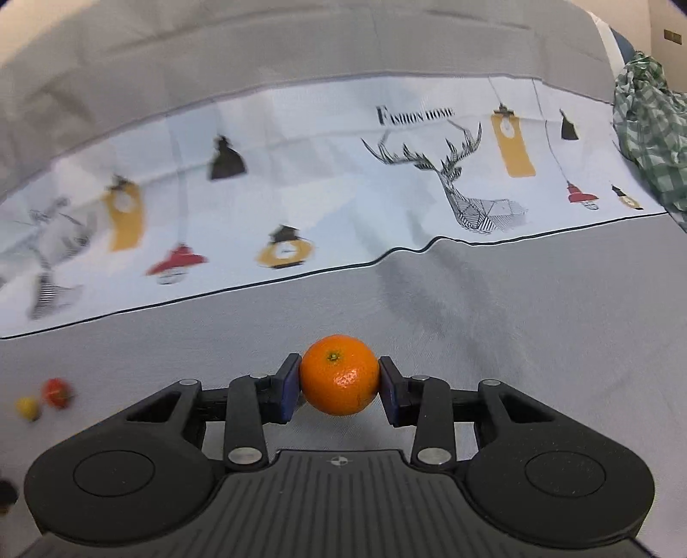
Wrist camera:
what's the real distance the point at x=494, y=523 to the point at x=308, y=156
Answer in centimetres. Digits only. 44.9
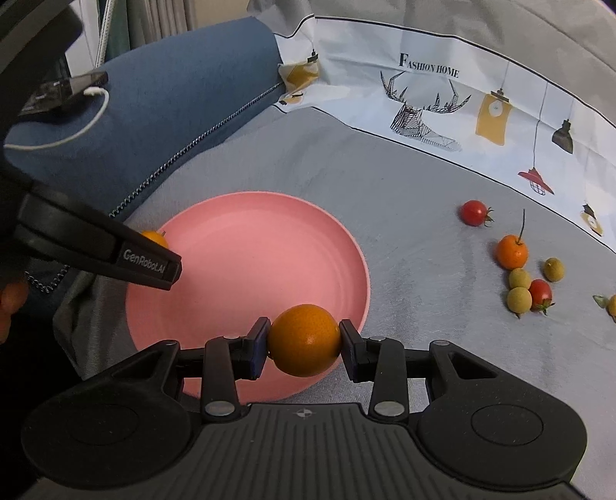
what's the real distance the point at x=493, y=106 to the point at x=509, y=114
Answer in centimetres. Digits only. 3.8
